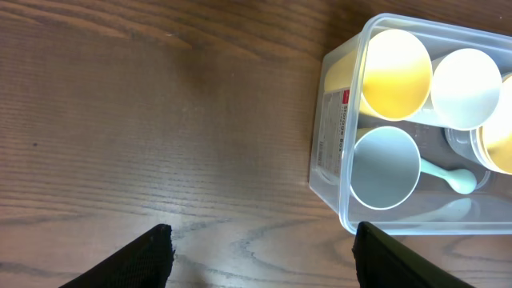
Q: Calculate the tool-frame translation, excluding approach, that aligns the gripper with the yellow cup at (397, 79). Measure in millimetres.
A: right: 134 millimetres, then up: 22 millimetres
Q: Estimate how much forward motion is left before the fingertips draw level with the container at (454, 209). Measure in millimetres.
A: 198 millimetres
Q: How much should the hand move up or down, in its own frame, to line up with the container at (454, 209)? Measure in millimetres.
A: down: 147 millimetres
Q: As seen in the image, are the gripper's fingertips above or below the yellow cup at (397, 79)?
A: below
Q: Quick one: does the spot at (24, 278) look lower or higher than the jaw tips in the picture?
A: lower
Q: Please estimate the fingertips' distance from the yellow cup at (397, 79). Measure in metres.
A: 0.230 metres
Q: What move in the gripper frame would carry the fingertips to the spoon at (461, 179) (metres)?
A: right: 0.276 metres, then down: 0.122 metres, then forward: 0.229 metres
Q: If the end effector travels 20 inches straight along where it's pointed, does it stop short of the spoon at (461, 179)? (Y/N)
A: N
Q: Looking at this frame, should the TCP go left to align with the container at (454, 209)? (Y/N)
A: N
